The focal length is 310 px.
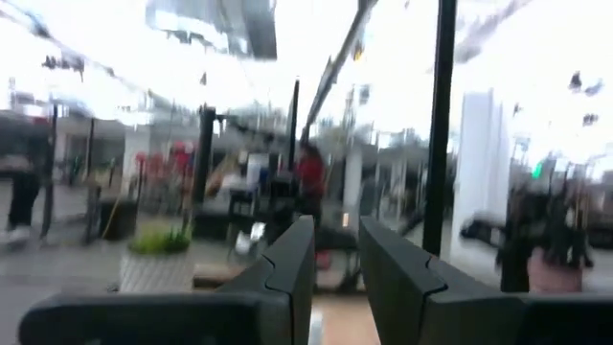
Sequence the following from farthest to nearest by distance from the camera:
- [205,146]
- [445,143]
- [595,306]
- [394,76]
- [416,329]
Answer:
[394,76] > [205,146] > [445,143] > [416,329] > [595,306]

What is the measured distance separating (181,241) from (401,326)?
0.696m

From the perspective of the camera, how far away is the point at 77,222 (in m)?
4.442

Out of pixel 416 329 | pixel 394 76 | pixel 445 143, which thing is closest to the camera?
pixel 416 329

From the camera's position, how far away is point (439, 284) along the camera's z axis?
62mm

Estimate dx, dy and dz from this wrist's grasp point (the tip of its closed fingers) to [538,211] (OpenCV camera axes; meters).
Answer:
(0.603, 0.077, 0.710)

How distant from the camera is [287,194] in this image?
2.246 ft

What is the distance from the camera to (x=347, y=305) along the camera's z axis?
852 millimetres

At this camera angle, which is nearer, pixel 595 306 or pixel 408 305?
pixel 595 306

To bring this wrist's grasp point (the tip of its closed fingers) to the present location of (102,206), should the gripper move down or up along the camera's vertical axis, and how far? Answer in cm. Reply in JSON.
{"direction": "down", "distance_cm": 44.3}

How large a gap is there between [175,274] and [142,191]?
14.983 ft

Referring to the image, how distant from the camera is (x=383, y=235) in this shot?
9.0 cm

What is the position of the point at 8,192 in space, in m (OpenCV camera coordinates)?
(-3.895, 0.217, 3.973)

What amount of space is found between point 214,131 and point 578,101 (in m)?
3.891

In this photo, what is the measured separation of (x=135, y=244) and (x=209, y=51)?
14.550 feet

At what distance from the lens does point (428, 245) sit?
0.773 metres

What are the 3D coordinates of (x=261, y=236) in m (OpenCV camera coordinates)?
(-0.089, 0.114, 0.583)

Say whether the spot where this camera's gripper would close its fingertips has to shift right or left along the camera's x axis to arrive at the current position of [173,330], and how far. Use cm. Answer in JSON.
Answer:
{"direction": "left", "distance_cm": 2.6}

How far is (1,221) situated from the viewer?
391.5 centimetres

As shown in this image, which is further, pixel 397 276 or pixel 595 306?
pixel 397 276

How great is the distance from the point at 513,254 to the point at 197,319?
3.274 feet

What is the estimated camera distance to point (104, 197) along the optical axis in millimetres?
4564

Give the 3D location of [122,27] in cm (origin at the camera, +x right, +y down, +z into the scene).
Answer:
(-259.5, -205.3, 425.5)

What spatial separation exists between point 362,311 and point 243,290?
0.833m

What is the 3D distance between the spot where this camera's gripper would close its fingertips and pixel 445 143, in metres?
0.655

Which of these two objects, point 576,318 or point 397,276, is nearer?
point 576,318

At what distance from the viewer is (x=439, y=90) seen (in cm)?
64.0
